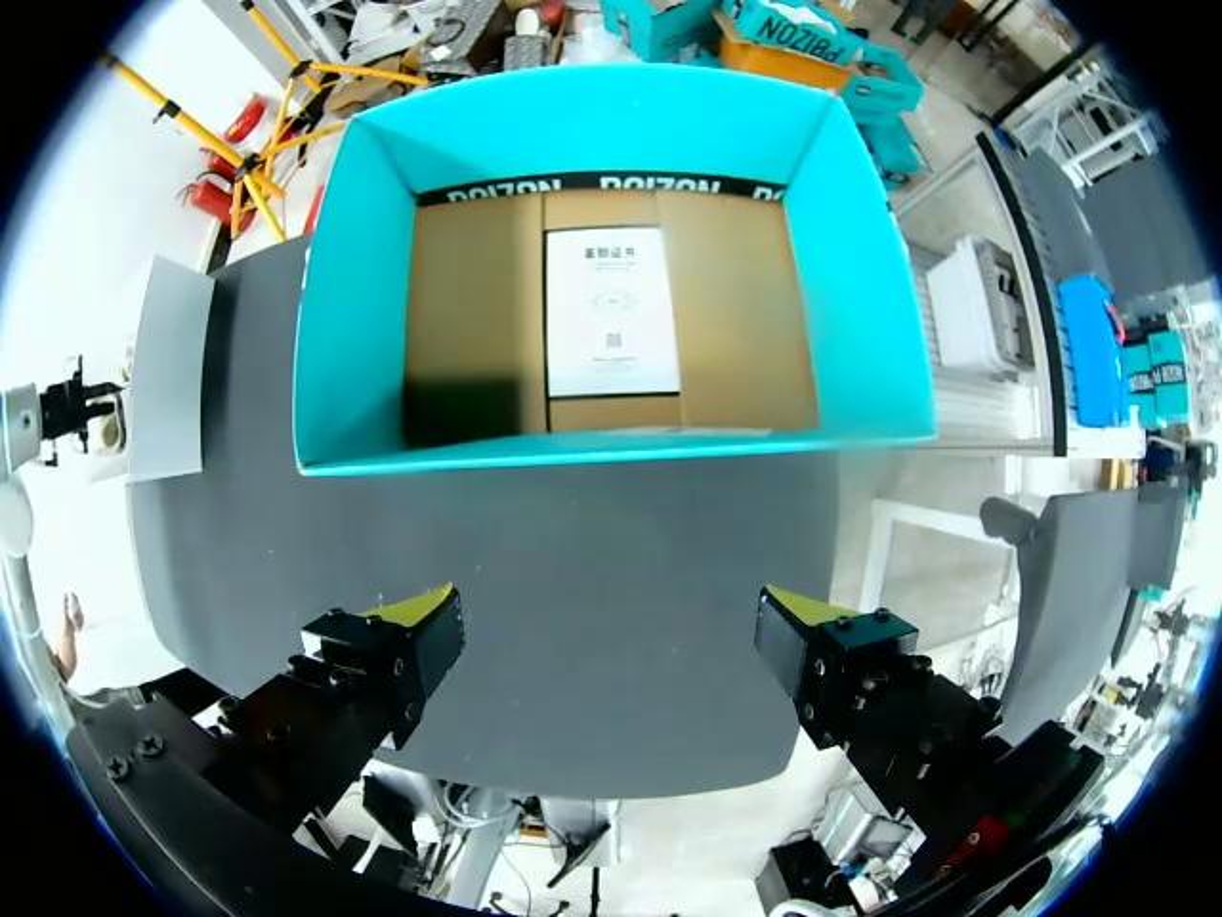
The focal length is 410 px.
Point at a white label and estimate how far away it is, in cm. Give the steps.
Position in the image: (613, 316)
Endpoints: (546, 313), (672, 309)
Size in the image = √((672 - 546)² + (313 - 309)²) = 126 px
Physical size ≈ 11.4 cm
Depth = focal length · physical size / size in the image = 410 · 11.4 / 126 = 37.1 cm
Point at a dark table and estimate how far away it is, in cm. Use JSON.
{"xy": [573, 554], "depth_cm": 34.9}
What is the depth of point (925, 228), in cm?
105.4
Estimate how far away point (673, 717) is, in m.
0.353
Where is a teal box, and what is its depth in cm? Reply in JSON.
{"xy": [346, 287], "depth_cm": 23.5}
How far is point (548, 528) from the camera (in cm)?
34.8
